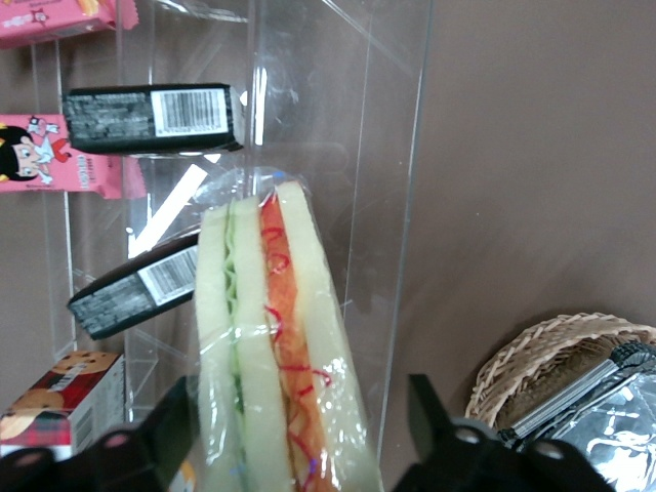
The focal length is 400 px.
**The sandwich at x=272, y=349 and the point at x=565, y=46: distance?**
34.3 cm.

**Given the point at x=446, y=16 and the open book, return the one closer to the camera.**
Not visible.

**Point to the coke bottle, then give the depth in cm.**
Not in view.

